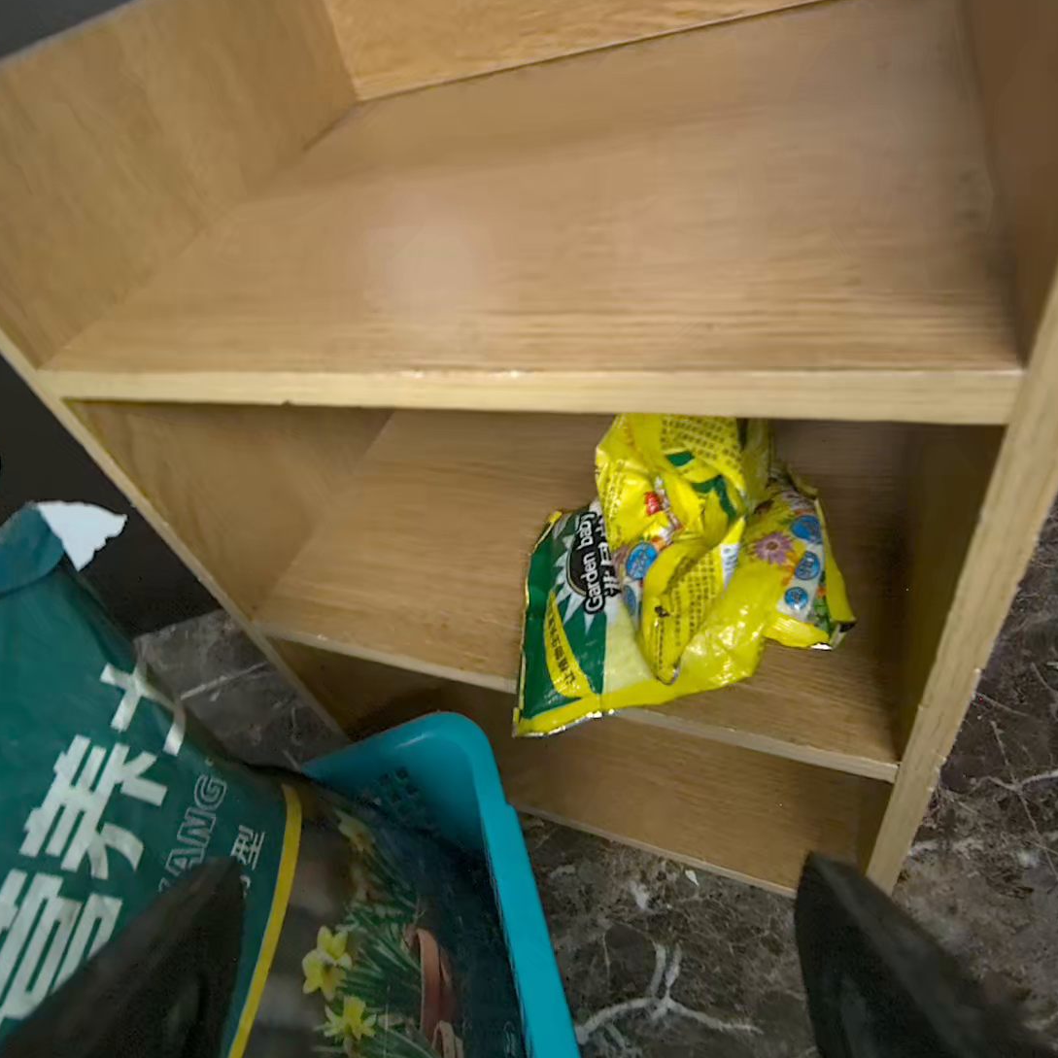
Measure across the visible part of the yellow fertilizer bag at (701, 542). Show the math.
Physical span ≈ 12.5 cm
Endpoints: (526, 590), (821, 510)
Span in pixels = √((821 − 526)² + (590 − 510)²) = 306 px
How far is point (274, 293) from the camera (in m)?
0.234
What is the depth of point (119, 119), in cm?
26.3
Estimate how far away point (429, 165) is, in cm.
28.4
